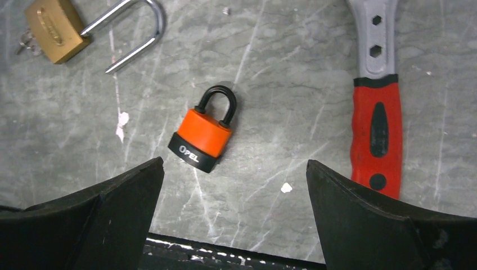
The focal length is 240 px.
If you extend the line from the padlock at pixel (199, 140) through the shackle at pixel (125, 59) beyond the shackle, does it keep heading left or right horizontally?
left

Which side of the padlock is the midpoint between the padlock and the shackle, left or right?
left

